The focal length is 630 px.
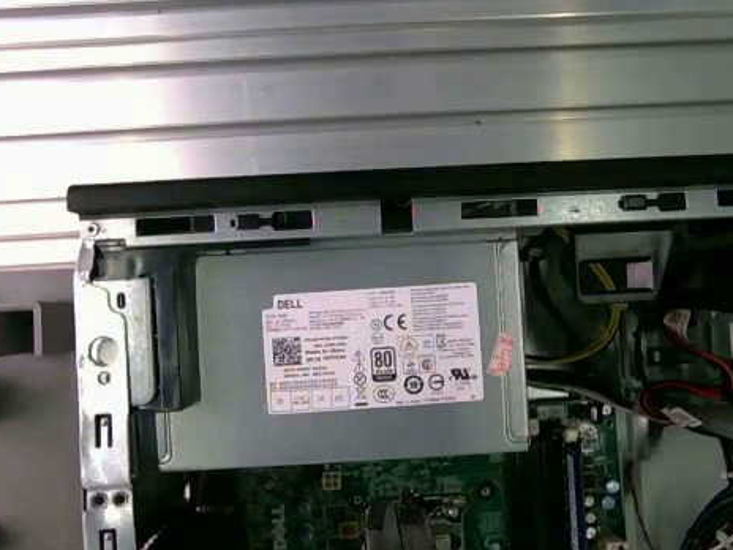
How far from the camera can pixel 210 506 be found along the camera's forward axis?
11.95 inches

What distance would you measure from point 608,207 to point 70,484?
0.333m

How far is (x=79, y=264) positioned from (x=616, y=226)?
188mm

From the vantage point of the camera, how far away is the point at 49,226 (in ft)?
1.237

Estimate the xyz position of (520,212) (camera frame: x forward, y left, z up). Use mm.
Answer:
(219, -54, 22)

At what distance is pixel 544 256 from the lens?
0.381 m

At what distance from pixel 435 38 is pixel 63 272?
0.879ft

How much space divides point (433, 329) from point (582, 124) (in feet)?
0.749

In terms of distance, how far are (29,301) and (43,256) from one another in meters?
0.050

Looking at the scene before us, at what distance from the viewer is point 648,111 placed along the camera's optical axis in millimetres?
392

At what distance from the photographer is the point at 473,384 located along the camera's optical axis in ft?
0.739

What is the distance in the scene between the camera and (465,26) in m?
0.391

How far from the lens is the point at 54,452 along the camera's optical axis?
0.366m

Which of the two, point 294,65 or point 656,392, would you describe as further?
point 294,65

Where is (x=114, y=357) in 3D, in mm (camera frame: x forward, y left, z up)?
(208, 85, -28)

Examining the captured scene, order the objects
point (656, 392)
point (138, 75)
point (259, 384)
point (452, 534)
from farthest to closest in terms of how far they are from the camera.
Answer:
point (138, 75) > point (452, 534) > point (656, 392) > point (259, 384)

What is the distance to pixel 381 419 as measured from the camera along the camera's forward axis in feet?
0.734

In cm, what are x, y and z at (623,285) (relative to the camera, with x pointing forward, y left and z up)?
(23.5, -9.7, -0.4)

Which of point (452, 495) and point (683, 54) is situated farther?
point (683, 54)

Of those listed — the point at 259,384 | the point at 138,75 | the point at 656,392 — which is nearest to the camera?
the point at 259,384

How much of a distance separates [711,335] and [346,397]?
0.645 ft

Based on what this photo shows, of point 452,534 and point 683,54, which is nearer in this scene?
point 452,534

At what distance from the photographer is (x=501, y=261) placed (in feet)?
0.745
